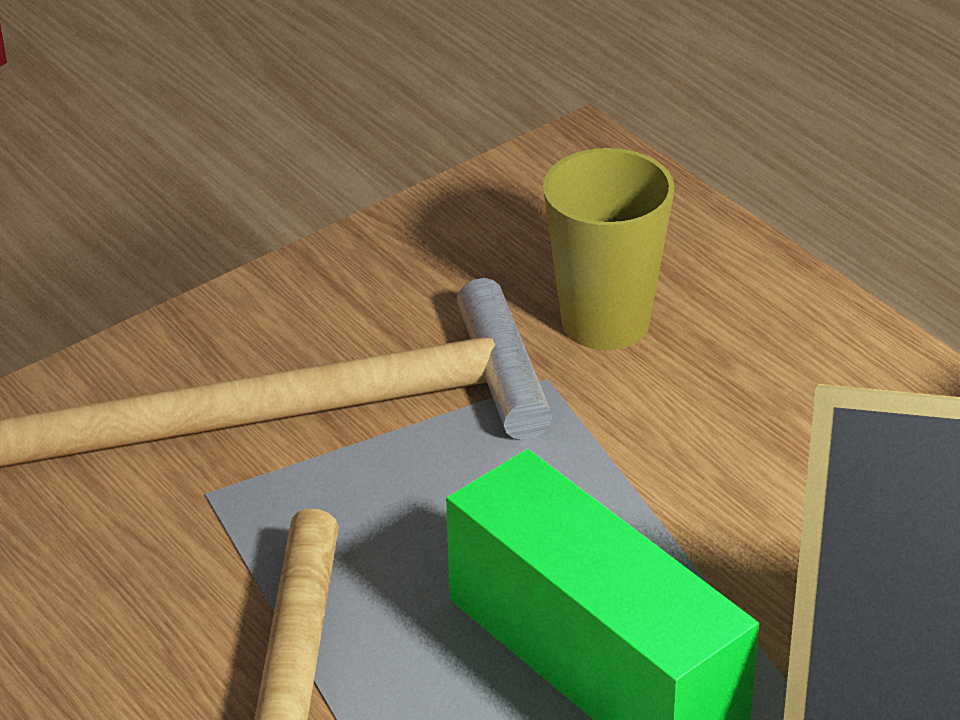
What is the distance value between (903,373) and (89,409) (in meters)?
0.448

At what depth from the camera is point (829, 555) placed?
1047 millimetres

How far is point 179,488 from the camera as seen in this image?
1252 mm

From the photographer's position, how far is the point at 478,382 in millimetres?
1301

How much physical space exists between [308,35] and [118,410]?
1.578m

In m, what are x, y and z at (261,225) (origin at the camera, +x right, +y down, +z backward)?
(-0.232, -0.143, -2.501)

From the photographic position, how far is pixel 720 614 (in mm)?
1076

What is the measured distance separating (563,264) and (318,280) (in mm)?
165

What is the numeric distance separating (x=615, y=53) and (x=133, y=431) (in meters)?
1.572

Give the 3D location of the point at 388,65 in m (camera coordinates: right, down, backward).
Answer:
(-0.106, -0.341, -2.733)

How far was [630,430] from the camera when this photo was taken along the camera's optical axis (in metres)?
1.281

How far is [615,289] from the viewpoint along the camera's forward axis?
51.10 inches

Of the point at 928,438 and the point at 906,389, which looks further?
the point at 906,389

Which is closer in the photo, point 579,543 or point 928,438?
point 928,438

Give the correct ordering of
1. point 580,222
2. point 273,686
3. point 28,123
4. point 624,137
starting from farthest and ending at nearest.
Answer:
point 28,123 > point 624,137 > point 580,222 > point 273,686

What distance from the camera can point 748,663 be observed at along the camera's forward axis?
3.557 ft

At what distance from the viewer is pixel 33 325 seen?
2.380m
